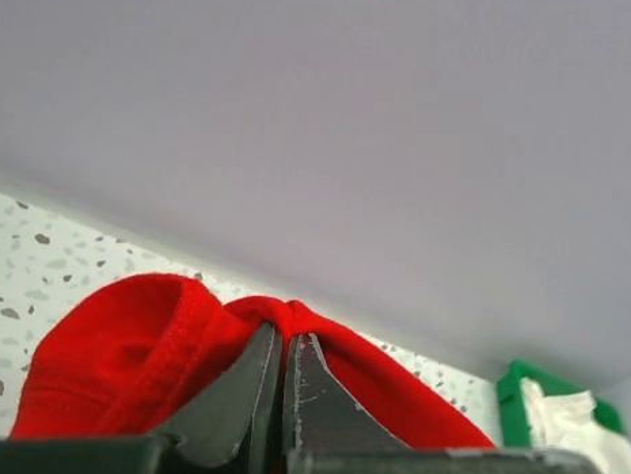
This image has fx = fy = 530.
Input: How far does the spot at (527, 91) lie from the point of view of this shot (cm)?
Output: 57.7 cm.
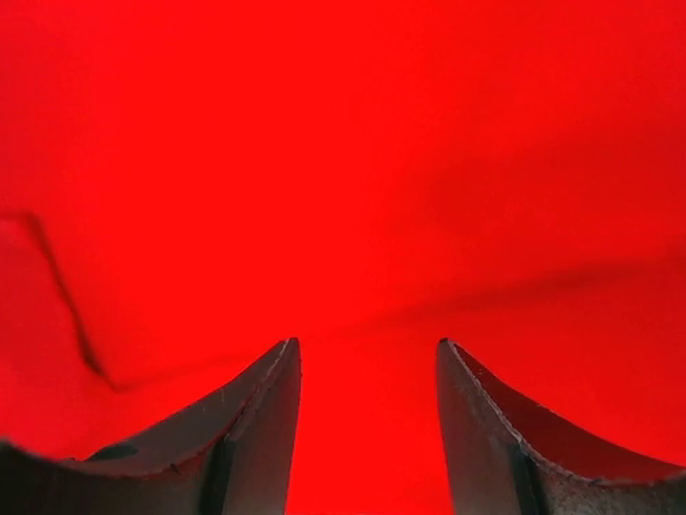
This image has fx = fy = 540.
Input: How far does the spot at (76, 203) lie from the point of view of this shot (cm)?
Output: 34.8 cm.
